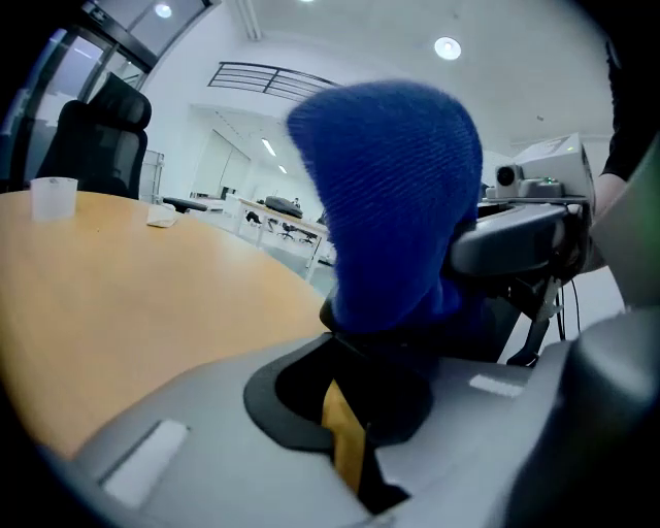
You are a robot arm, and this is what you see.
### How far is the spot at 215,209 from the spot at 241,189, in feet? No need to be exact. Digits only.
4

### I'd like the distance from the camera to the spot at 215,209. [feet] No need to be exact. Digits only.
14

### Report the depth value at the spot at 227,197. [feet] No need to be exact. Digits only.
15

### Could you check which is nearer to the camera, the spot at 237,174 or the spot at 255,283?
spot at 255,283

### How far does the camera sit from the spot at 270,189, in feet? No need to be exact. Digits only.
16

